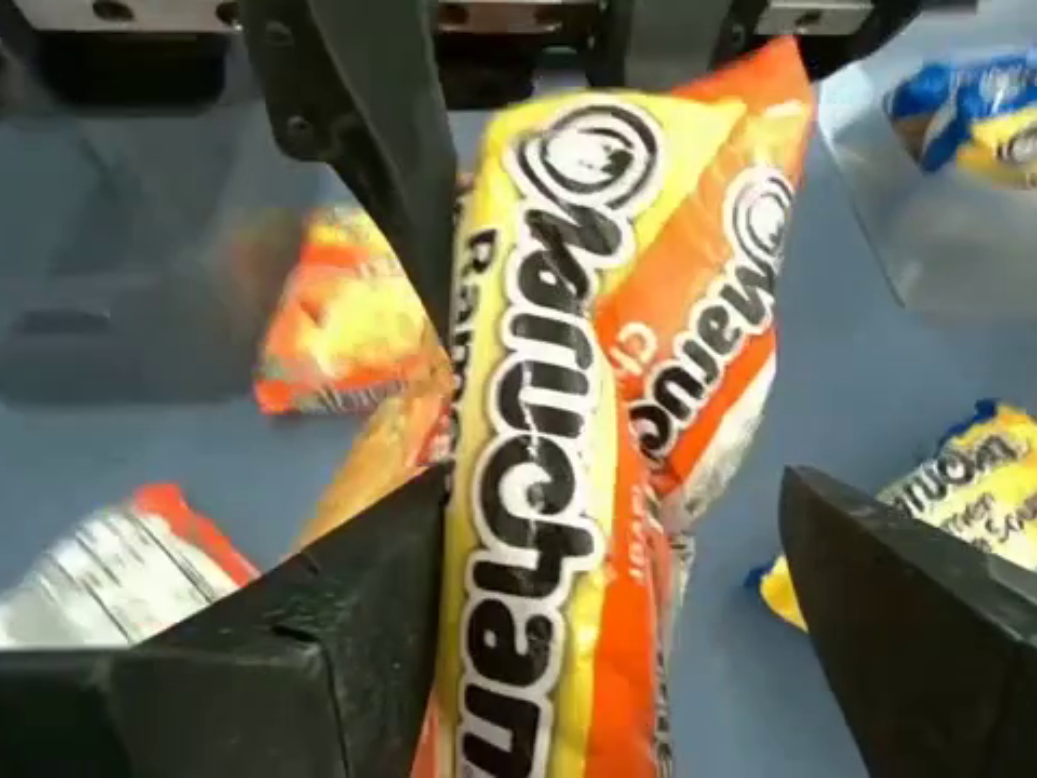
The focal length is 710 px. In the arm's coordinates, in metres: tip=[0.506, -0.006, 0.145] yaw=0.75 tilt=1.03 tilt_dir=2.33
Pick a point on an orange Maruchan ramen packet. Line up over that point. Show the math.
Orange Maruchan ramen packet: at (631, 180)
Going straight down, the gripper lands at: (642, 507)
Error right in the picture ≈ -0.002 m
Error up in the picture ≈ 0.027 m
Picture right, in the arm's axes = (cos(yaw), sin(yaw)) = (cos(0.75), sin(0.75)) = (0.732, 0.682)
Picture up, in the arm's axes = (-sin(yaw), cos(yaw)) = (-0.682, 0.732)
Move = error right × picture right + error up × picture up = -0.002 × (0.732, 0.682) + 0.027 × (-0.682, 0.732) = (-0.020, 0.018) m
Goal = tip + move = (0.506, -0.006) + (-0.020, 0.018) = (0.486, 0.012) m
Distance to move = √((-0.020)² + 0.018²) = 0.027 m
Lined up before moving (within 0.02 m)? 0.027 ≥ 0.02, so no
